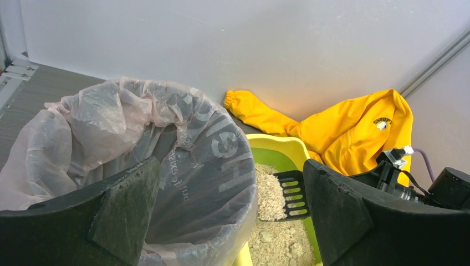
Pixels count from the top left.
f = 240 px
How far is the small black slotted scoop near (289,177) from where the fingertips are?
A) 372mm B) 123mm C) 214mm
A
